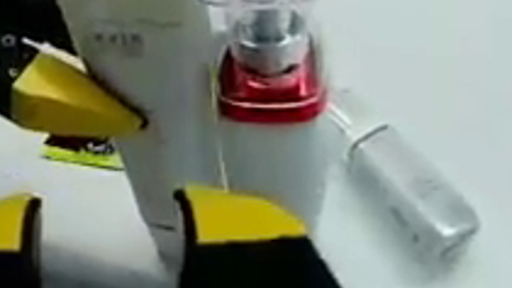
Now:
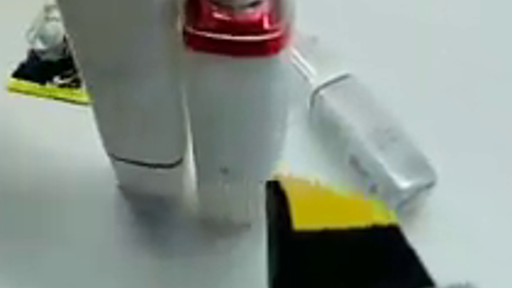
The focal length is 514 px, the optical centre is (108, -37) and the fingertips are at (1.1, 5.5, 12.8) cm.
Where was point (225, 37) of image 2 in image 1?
[262, 106]
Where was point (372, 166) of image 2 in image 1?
[414, 216]
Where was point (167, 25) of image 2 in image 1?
[201, 95]
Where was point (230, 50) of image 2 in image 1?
[267, 117]
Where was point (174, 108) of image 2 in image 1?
[211, 174]
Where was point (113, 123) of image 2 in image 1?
[150, 190]
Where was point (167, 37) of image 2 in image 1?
[201, 106]
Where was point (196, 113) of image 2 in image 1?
[234, 177]
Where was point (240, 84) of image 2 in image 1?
[277, 147]
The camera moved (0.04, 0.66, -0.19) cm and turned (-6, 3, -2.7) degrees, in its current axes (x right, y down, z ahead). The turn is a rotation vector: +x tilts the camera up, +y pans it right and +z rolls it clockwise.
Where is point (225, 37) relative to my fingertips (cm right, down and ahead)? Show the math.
Same point in image 1: (262, 106)
Lens distortion: too large to triangulate
Depth ≈ 16.1 cm
Right of the camera = (x - centre x) * depth / focal length = (225 - 108) * 16.1 / 514 = 3.7 cm
Down from the camera = (y - centre y) * depth / focal length = (37 - (-37)) * 16.1 / 514 = 2.3 cm
From the fingertips = (right, down, depth) - fingertips = (3.7, 2.3, 16.1) - (1.1, 5.5, 12.8) = (2.6, -3.2, 3.3) cm
If I closed now, would that point be between the fingertips? no
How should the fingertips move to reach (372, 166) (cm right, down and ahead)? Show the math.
Same point in image 1: (414, 216)
Lens distortion: too large to triangulate
Depth ≈ 20.7 cm
Right of the camera ≈ 12.5 cm
Down from the camera ≈ 9.6 cm
From the fingertips = (right, down, depth) - fingertips = (12.5, 9.6, 20.7) - (1.1, 5.5, 12.8) = (11.4, 4.1, 7.9) cm
If I closed now, would that point be between the fingertips? no
